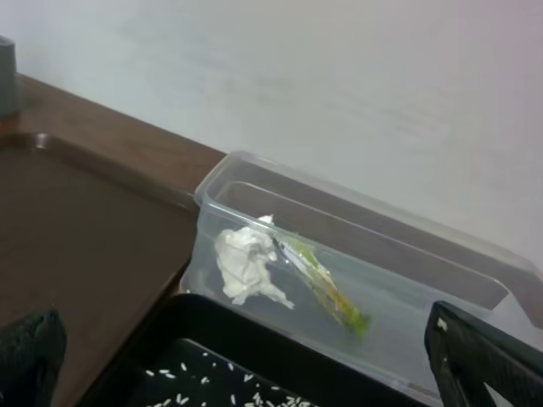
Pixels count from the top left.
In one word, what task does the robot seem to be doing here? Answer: Cleaning
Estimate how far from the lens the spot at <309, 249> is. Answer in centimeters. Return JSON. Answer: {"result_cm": 28.9}
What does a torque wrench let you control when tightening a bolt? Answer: How much torque is applied
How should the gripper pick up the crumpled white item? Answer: Pinch it gently from above
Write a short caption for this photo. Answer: Robot gripper above bins and trays
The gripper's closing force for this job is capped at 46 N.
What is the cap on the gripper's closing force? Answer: The closing force is capped at 46 N.
